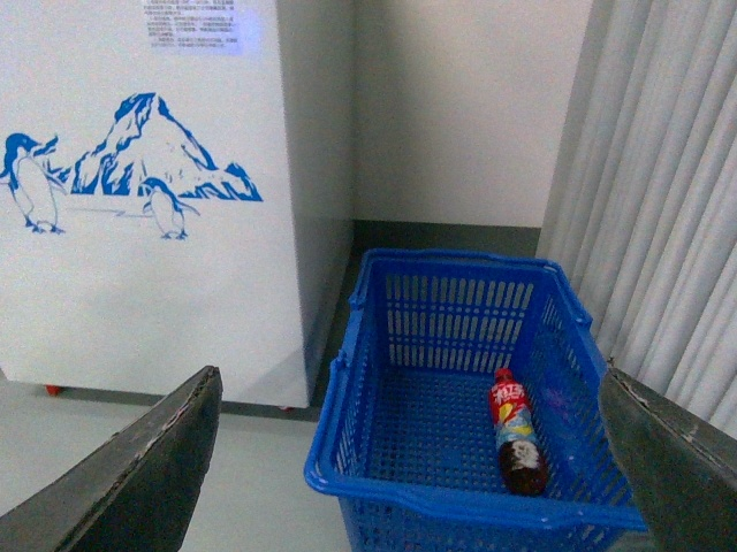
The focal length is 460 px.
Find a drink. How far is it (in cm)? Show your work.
Position in the image: (515, 430)
Endpoints: (495, 436), (533, 429)
Apparent span = √((533 - 495)² + (436 - 429)²) = 39 px
Physical span ≈ 5.8 cm
Distance from the camera = focal length × physical span / apparent span = 460 × 5.8 / 39 = 68.4 cm
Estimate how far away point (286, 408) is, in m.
0.789
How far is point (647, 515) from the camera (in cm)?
8.5
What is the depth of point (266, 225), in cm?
56.6
